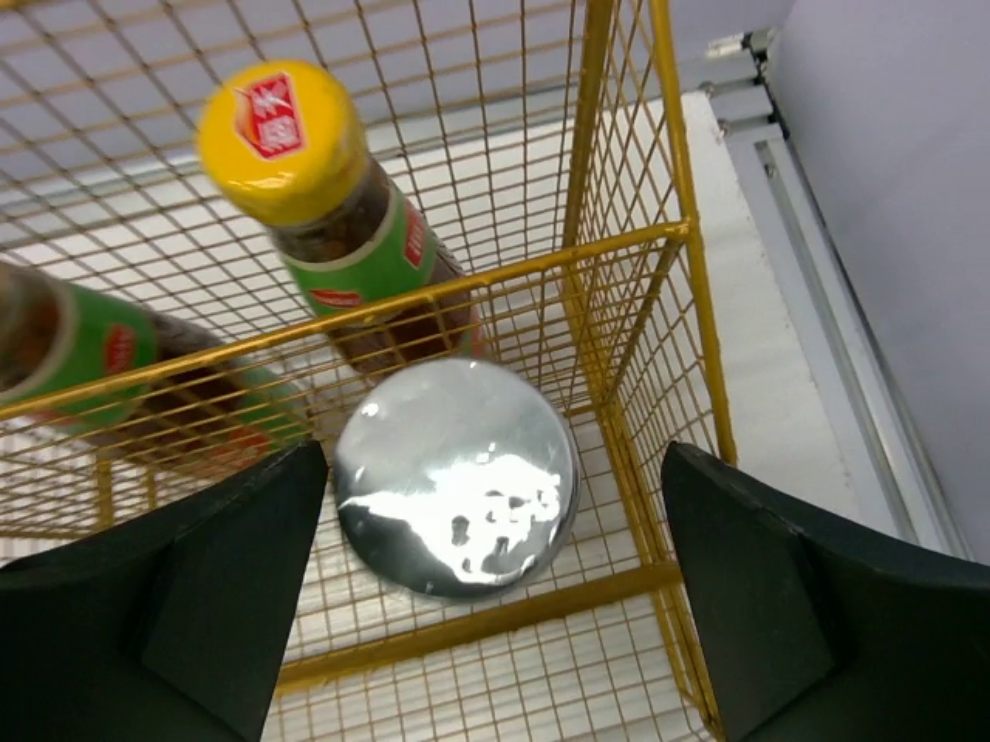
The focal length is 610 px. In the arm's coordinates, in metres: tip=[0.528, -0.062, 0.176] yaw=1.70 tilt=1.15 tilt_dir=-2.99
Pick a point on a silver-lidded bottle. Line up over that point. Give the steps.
Silver-lidded bottle: at (458, 475)
Going straight down, the gripper lands at: (490, 453)
Offset right in the picture ≈ -0.006 m
Offset up in the picture ≈ -0.007 m
Picture right, in the arm's axes = (cos(yaw), sin(yaw)) = (cos(1.70), sin(1.70)) = (-0.129, 0.992)
Picture up, in the arm's axes = (-sin(yaw), cos(yaw)) = (-0.992, -0.129)
Move = offset right × picture right + offset up × picture up = -0.006 × (-0.129, 0.992) + (-0.007) × (-0.992, -0.129) = (0.008, -0.005) m
New position = tip + move = (0.528, -0.062) + (0.008, -0.005) = (0.536, -0.067) m
Length of the move = √(0.008² + (-0.005)²) = 0.009 m
Lined up before moving (within 0.02 m)? 0.009 < 0.02, so yes
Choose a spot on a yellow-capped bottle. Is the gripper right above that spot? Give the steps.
Yellow-capped bottle: at (310, 186)
Going straight down, the gripper lands at: (490, 453)
Offset right in the picture ≈ -0.031 m
Offset up in the picture ≈ 0.042 m
Picture right, in the arm's axes = (cos(yaw), sin(yaw)) = (cos(1.70), sin(1.70)) = (-0.129, 0.992)
Picture up, in the arm's axes = (-sin(yaw), cos(yaw)) = (-0.992, -0.129)
Move = offset right × picture right + offset up × picture up = -0.031 × (-0.129, 0.992) + 0.042 × (-0.992, -0.129) = (-0.038, -0.036) m
New position = tip + move = (0.528, -0.062) + (-0.038, -0.036) = (0.490, -0.098) m
Length of the move = √((-0.038)² + (-0.036)²) = 0.052 m
Lined up (within 0.02 m)? 0.052 ≥ 0.02, so no
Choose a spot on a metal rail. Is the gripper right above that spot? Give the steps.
Metal rail: at (836, 342)
Going straight down, the gripper lands at: (490, 453)
Offset right in the picture ≈ 0.186 m
Offset up in the picture ≈ 0.092 m
Picture right, in the arm's axes = (cos(yaw), sin(yaw)) = (cos(1.70), sin(1.70)) = (-0.129, 0.992)
Picture up, in the arm's axes = (-sin(yaw), cos(yaw)) = (-0.992, -0.129)
Move = offset right × picture right + offset up × picture up = 0.186 × (-0.129, 0.992) + 0.092 × (-0.992, -0.129) = (-0.115, 0.173) m
New position = tip + move = (0.528, -0.062) + (-0.115, 0.173) = (0.413, 0.111) m
Length of the move = √((-0.115)² + 0.173²) = 0.208 m
Lined up (within 0.02 m)? 0.208 ≥ 0.02, so no
